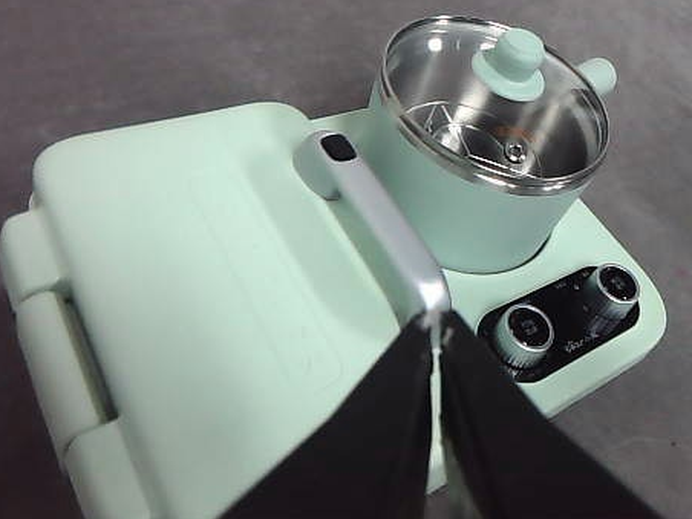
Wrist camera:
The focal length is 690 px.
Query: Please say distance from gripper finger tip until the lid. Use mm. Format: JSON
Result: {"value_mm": 331}
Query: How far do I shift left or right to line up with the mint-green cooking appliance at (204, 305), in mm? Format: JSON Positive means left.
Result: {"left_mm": 117}
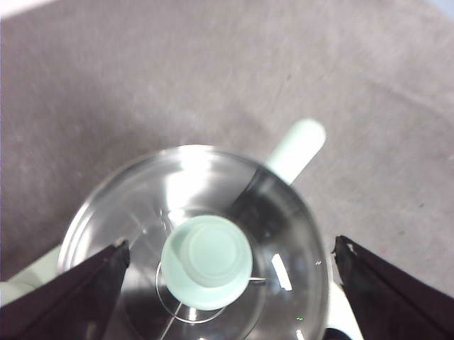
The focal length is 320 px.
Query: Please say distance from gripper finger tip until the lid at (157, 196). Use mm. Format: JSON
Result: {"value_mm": 107}
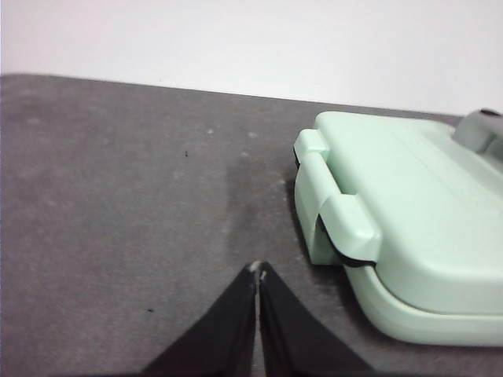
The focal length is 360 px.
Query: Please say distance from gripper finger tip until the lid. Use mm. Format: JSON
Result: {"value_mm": 159}
